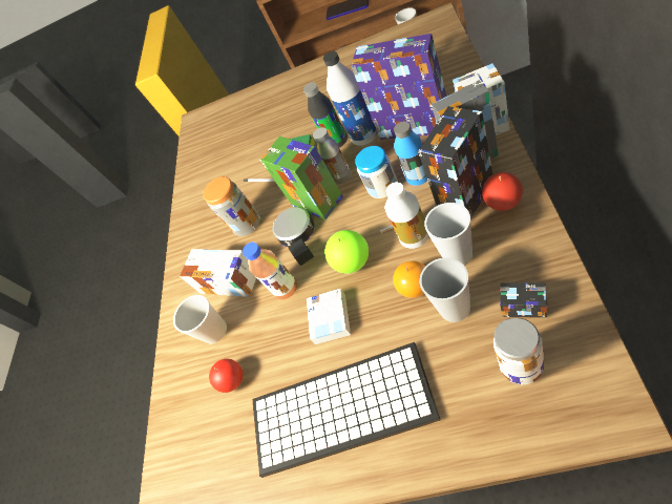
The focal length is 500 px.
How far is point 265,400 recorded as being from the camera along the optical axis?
85.5 centimetres

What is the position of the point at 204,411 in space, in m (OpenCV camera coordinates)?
(-0.240, 0.290, 0.905)

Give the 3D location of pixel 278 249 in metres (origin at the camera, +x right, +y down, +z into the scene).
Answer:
(-0.121, -0.006, 1.051)

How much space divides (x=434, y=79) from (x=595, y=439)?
2.169 ft

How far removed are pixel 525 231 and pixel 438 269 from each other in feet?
0.63

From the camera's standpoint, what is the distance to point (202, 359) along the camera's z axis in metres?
0.97

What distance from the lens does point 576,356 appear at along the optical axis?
0.73m

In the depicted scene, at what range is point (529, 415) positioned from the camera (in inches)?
27.88

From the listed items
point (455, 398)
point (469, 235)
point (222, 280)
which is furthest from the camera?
point (222, 280)

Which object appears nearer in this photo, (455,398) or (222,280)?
(455,398)

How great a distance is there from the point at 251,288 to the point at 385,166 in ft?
1.20

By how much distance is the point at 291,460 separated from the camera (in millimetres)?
783

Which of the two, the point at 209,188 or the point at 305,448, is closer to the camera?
the point at 305,448

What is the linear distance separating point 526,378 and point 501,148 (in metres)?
0.48

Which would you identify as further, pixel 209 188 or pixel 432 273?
pixel 209 188

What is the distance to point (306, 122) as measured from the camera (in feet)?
4.09

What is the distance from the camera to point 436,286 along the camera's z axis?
2.675 feet

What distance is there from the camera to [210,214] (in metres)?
1.19

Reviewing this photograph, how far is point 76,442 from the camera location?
6.742 feet

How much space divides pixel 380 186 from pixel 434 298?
12.60 inches

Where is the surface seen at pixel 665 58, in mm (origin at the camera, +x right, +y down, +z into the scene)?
(492, -290, 743)

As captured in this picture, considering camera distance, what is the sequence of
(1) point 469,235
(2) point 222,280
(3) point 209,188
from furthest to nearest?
(3) point 209,188, (2) point 222,280, (1) point 469,235

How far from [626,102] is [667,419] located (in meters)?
0.85
